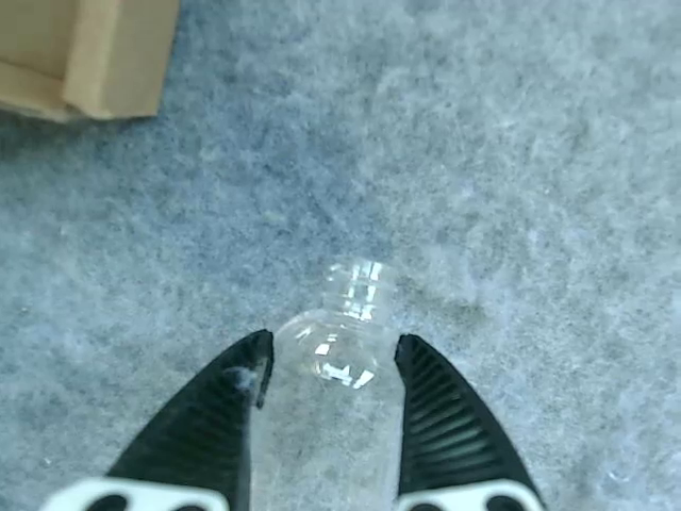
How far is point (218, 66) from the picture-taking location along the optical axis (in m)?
0.119

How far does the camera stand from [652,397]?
0.154 m

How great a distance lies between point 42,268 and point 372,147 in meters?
0.095

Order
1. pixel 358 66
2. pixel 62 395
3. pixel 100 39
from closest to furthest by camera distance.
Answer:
1. pixel 100 39
2. pixel 358 66
3. pixel 62 395

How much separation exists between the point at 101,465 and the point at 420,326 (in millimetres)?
109

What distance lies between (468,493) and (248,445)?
4.0cm

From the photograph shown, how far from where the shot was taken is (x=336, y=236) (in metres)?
0.133

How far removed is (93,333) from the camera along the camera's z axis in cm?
13.7

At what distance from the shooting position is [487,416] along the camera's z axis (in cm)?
9.2

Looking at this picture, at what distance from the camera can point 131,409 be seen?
0.477 ft

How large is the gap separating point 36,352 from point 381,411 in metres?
0.103

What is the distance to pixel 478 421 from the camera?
0.091 metres

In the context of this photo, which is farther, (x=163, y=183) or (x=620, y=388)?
(x=620, y=388)

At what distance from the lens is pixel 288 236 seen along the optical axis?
0.132 meters

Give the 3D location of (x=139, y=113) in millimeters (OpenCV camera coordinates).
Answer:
(-46, -31, 105)

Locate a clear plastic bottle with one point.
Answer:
[347, 318]

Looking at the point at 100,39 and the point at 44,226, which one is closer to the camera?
the point at 100,39

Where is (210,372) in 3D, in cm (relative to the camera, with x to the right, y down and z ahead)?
(-3.1, 2.5, 10.3)
